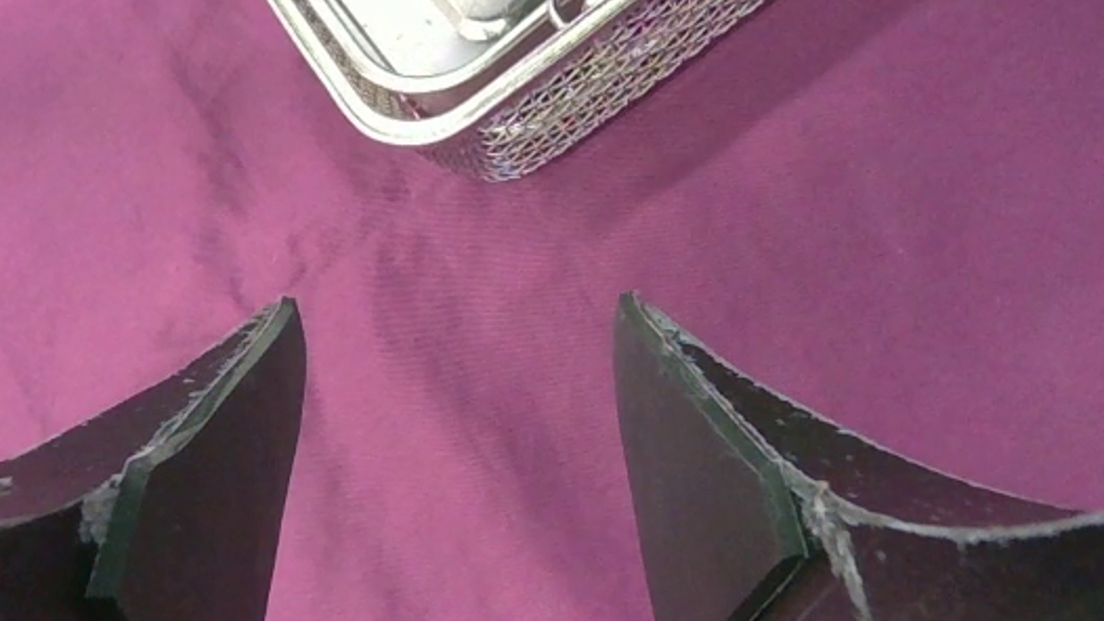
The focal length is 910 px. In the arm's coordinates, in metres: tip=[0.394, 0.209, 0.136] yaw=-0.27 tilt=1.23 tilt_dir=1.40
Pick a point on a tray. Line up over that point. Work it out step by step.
Tray: pixel (492, 105)
Spot straight below the gripper: (581, 411)
Gap right in the image: about -0.009 m
Gap up in the image: about 0.068 m
Image right, in the arm's axes = (cos(yaw), sin(yaw)) = (cos(-0.27), sin(-0.27)) = (0.964, -0.267)
Image up, in the arm's axes = (-sin(yaw), cos(yaw)) = (0.267, 0.964)
Move = gap right * image right + gap up * image up = -0.009 * (0.964, -0.267) + 0.068 * (0.267, 0.964) = (0.009, 0.068) m
Goal = tip + move = (0.394, 0.209) + (0.009, 0.068) = (0.403, 0.277) m
Length of the move = sqrt(0.009^2 + 0.068^2) = 0.069 m
Lined up already (within 0.02 m)? 0.069 >= 0.02, so no
